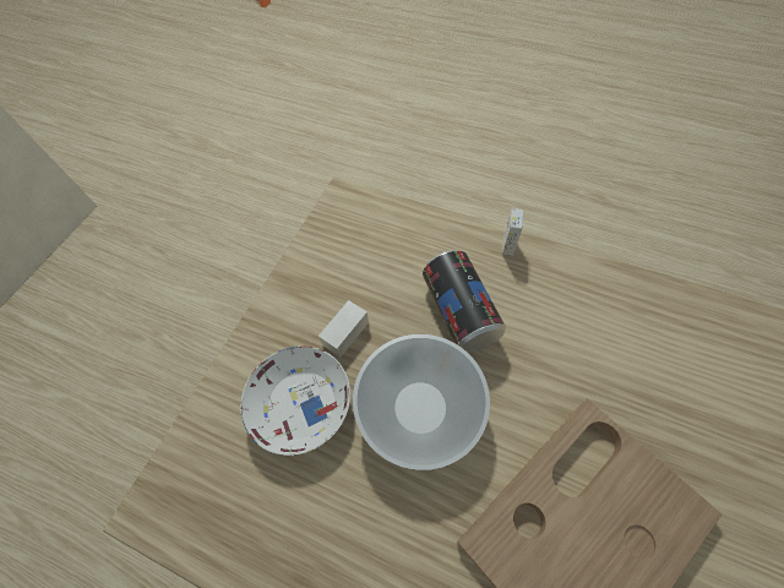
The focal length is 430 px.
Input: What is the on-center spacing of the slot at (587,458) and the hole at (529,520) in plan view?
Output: 9.4 cm
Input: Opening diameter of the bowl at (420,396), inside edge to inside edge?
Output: 14.3 cm
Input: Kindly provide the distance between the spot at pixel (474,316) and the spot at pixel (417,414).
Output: 13.6 cm
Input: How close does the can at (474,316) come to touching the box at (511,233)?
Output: 6.2 cm
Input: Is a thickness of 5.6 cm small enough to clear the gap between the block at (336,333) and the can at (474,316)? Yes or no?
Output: yes
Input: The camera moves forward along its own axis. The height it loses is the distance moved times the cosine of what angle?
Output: 29 degrees
